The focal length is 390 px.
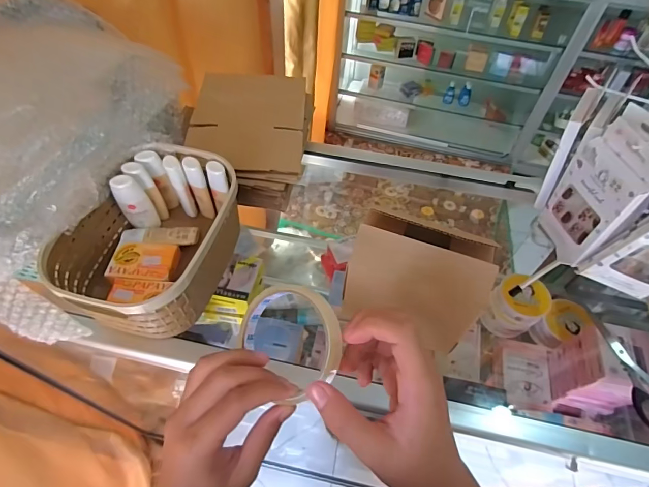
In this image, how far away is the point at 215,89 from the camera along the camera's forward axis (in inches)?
22.57

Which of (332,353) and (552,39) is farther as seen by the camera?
(552,39)

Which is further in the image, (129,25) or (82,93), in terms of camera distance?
(129,25)

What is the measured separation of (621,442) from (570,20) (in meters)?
1.608

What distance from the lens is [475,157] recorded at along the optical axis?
1.963m

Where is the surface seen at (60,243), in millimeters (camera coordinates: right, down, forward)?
(-278, 0, 412)

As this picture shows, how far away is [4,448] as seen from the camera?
0.592 metres

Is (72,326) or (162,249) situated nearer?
(72,326)

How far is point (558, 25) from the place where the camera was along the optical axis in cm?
149.9

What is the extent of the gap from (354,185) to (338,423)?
175.7 centimetres

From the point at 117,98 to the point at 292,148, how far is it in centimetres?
23.0

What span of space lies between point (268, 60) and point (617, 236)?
89.6 cm

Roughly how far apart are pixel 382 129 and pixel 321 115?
0.410 metres

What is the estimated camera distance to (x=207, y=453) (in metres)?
0.260

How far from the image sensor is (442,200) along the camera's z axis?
6.265 ft

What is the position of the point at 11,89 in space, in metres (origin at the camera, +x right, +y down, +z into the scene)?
(-0.362, -0.178, 0.453)

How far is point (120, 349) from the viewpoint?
462mm

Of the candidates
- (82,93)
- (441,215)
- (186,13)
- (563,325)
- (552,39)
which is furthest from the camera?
(441,215)

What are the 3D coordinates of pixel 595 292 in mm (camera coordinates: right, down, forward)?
(459, 83, 664)

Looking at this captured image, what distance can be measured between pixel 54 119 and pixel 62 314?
0.222m

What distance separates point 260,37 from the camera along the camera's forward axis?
3.107 ft

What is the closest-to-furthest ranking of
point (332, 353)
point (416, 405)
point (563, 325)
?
point (416, 405) → point (332, 353) → point (563, 325)

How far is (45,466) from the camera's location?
0.702 metres
